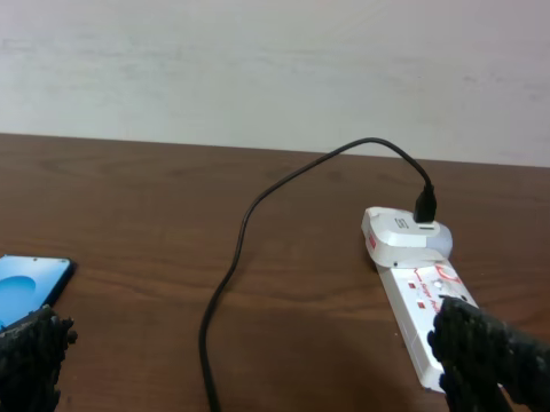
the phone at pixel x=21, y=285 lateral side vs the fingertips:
Left.
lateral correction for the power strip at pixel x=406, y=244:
Right.
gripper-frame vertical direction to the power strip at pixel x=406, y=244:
Down.
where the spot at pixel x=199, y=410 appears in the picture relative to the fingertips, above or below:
Below.
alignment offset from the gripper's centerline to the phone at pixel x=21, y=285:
19 centimeters to the left, 13 centimeters down.
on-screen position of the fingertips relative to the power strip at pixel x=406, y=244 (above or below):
Below.
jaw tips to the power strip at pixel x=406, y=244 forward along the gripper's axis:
20 centimeters.
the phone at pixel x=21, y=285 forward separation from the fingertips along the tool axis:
19 centimeters.
